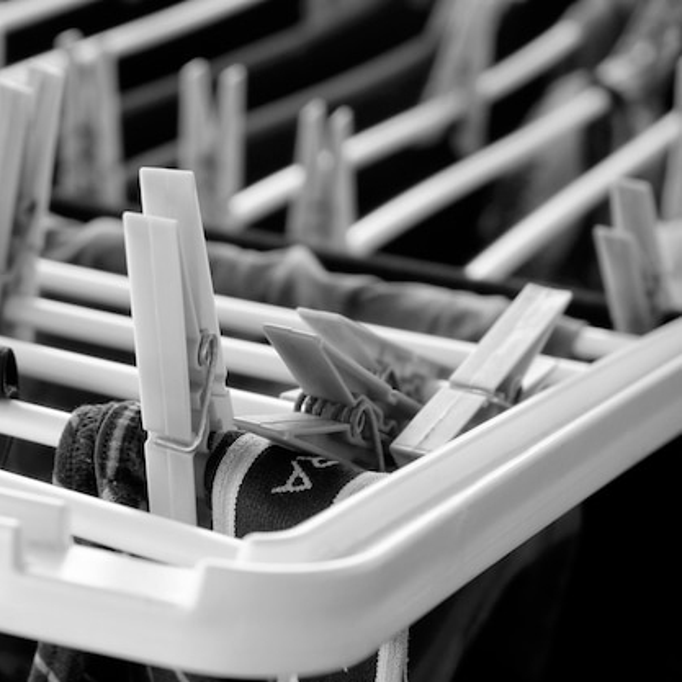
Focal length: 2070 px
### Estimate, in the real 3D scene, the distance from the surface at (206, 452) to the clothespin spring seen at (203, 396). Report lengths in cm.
1.6 cm

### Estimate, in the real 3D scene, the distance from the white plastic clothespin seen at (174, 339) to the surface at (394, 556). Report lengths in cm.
6.9 cm

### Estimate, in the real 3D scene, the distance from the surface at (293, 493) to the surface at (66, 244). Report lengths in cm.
19.5 cm

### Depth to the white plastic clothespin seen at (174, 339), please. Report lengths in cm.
42.8 cm

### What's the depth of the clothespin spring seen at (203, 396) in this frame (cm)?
44.2 cm

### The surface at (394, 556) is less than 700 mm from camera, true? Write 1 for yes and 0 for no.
1

